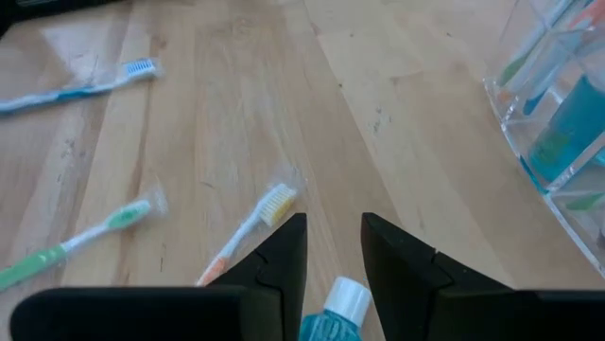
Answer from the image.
how far apart the toothbrush at x=274, y=205 and the white cap at x=350, y=297
Roughly is fine.
Answer:
My estimate is 3 inches.
The white cap or the toothbrush at x=274, y=205: which one is nearer the camera?
Answer:
The nearer one is the white cap.
What's the camera depth reading for the brush at x=129, y=214? Roughly is fine.
Answer:
I'd say 9 inches.
narrower than 0.4 inches, the white cap?
Answer:
Nope.
